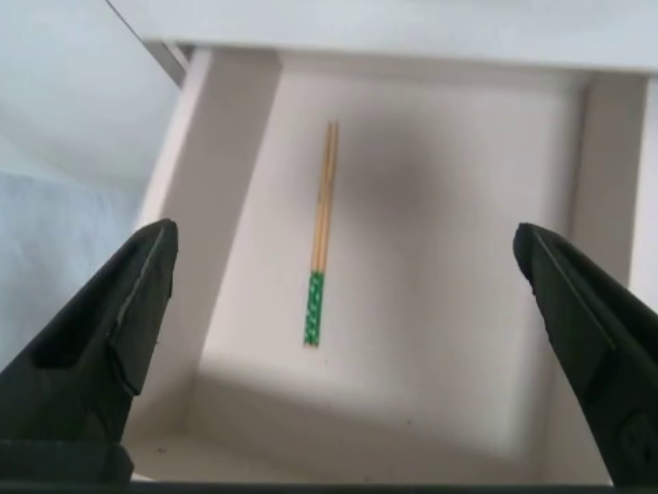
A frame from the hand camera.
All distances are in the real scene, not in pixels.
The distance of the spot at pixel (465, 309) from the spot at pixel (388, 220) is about 0.113 m.
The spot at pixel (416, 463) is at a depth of 0.390 m.
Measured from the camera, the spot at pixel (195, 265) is 0.404 m away.
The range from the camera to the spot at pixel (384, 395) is 0.410 m.
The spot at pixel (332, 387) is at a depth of 0.420 m.
